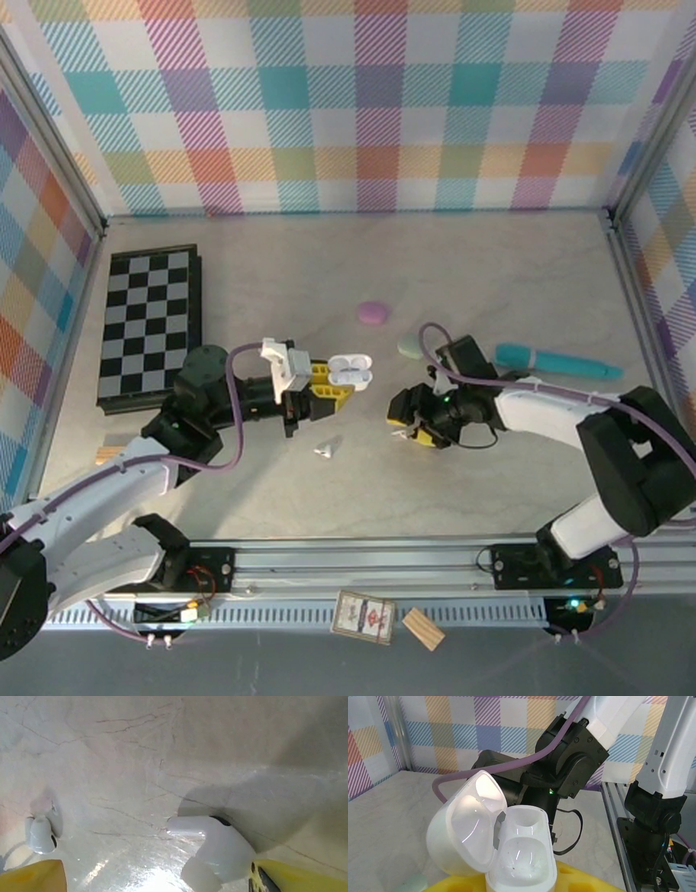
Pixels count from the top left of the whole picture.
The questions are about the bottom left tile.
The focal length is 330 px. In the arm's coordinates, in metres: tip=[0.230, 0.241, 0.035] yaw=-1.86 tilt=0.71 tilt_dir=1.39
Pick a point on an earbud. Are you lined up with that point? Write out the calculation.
Earbud: pixel (213, 853)
Where the gripper would land if it went straight down: (196, 836)
Gap right in the picture ≈ 0.008 m
Gap up in the picture ≈ 0.001 m
Picture right, in the arm's axes = (cos(yaw), sin(yaw)) = (cos(-1.86), sin(-1.86)) = (-0.285, -0.958)
Picture up, in the arm's axes = (-sin(yaw), cos(yaw)) = (0.958, -0.285)
Move = gap right · picture right + gap up · picture up = 0.008 · (-0.285, -0.958) + 0.001 · (0.958, -0.285) = (-0.001, -0.008) m
New position = tip + move = (0.230, 0.241) + (-0.001, -0.008) = (0.229, 0.233) m
Length of the move = √((-0.001)² + (-0.008)²) = 0.008 m
Lined up (within 0.02 m)? 0.008 < 0.02, so yes
